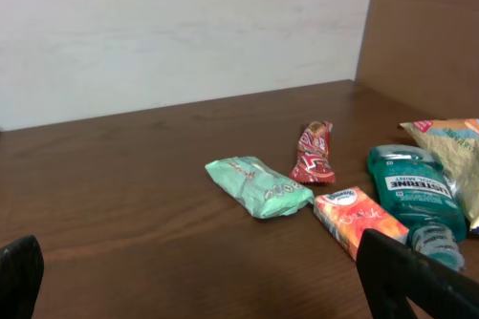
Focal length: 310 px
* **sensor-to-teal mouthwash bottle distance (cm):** 34.6
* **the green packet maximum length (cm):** 11.4
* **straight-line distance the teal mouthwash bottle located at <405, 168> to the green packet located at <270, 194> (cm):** 16.2
